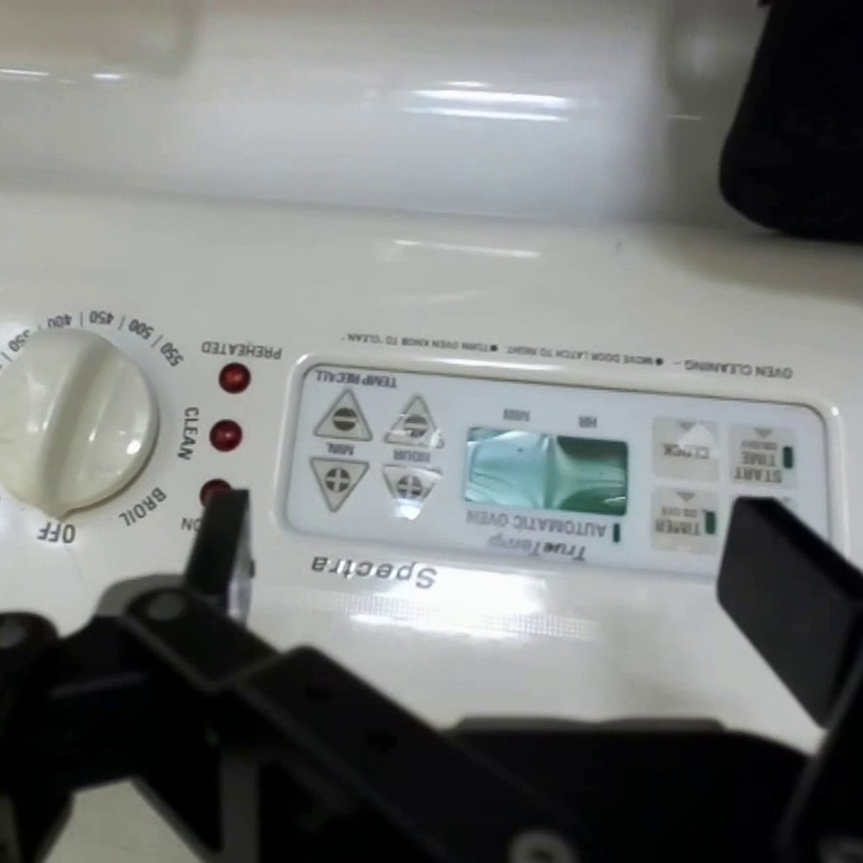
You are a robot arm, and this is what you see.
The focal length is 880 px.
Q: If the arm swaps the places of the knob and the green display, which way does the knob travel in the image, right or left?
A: right
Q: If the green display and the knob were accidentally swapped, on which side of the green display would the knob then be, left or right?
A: right
